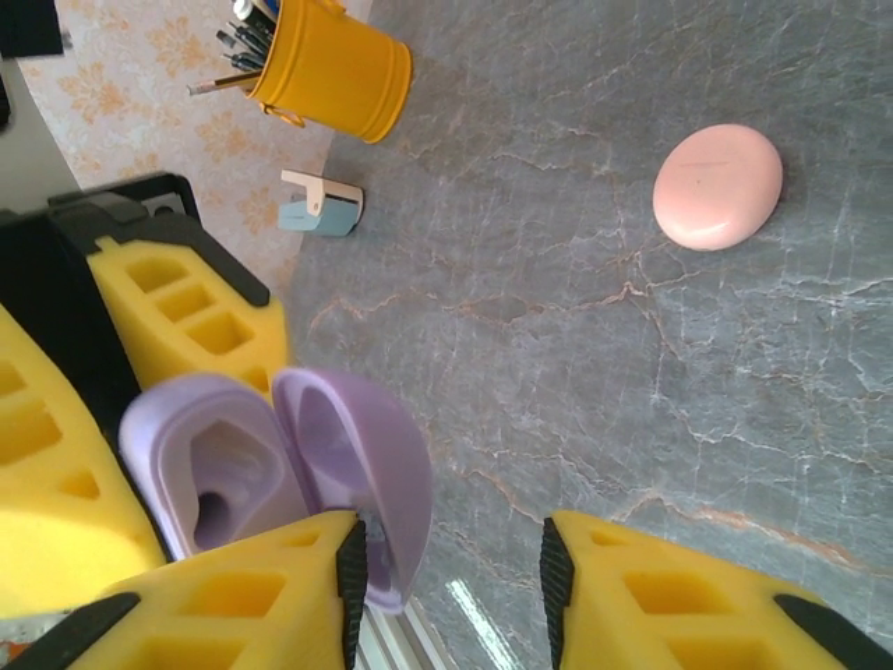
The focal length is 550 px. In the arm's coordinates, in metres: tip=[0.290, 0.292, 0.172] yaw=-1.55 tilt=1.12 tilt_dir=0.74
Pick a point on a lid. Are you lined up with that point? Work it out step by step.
Lid: pixel (356, 475)
Going straight down, the gripper lands at: (454, 535)
Offset right in the image ≈ -0.003 m
Offset up in the image ≈ 0.010 m
Image right, in the arm's axes = (cos(yaw), sin(yaw)) = (cos(-1.55), sin(-1.55)) = (0.021, -1.000)
Image up, in the arm's axes = (-sin(yaw), cos(yaw)) = (1.000, 0.021)
Move = offset right × image right + offset up × image up = -0.003 × (0.021, -1.000) + 0.010 × (1.000, 0.021) = (0.010, 0.003) m
New position = tip + move = (0.290, 0.292) + (0.010, 0.003) = (0.300, 0.295) m
Length of the move = √(0.010² + 0.003²) = 0.010 m
Lined up (within 0.02 m)? 0.010 < 0.02, so yes
